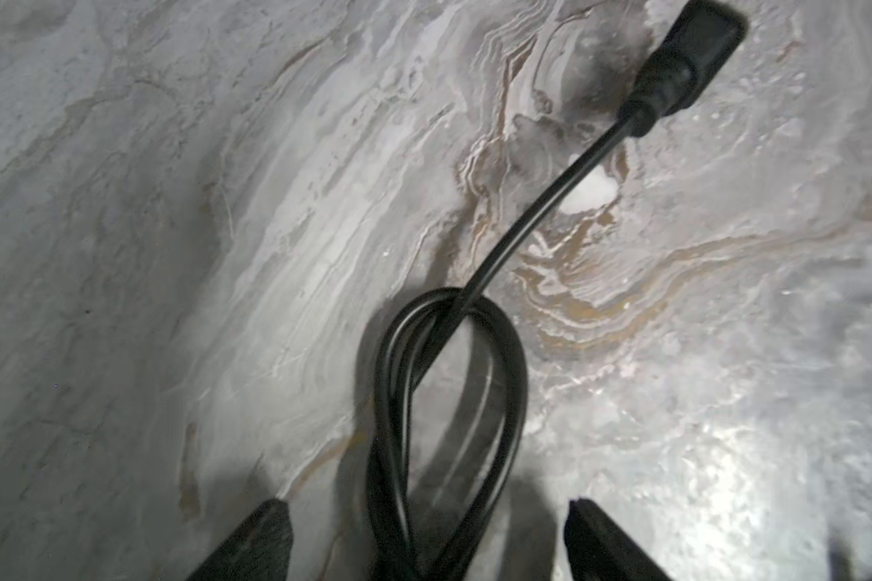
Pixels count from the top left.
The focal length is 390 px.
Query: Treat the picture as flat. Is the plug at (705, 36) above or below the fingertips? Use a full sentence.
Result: In the picture, the plug at (705, 36) is above the fingertips.
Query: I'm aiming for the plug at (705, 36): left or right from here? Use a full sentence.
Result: The side of the gripper that the plug is on is the right.
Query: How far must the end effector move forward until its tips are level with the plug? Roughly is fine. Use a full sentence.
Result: Along the gripper's pointing direction, the plug lies ahead of the fingertips by 67 mm.
